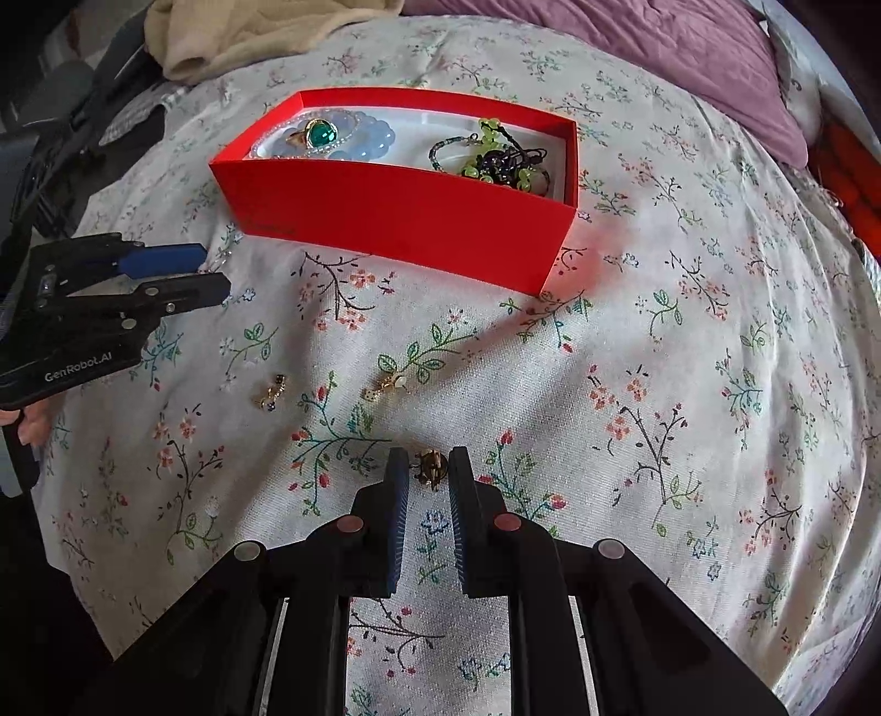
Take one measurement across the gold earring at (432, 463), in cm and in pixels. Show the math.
Real size: about 1.4 cm
Edge pixels: (421, 482), (440, 451)
Size in pixels = sqrt((440 - 421)^2 + (482 - 451)^2) = 36 px
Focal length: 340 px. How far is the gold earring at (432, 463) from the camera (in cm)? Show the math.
Distance = focal length * real size / size in pixels = 340 * 1.4 / 36 = 13.2 cm
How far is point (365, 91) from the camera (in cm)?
15.5
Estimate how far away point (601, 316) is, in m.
0.14
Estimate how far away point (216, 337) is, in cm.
15.2
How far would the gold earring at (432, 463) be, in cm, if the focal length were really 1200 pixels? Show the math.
Distance = focal length * real size / size in pixels = 1200 * 1.4 / 36 = 46.7 cm
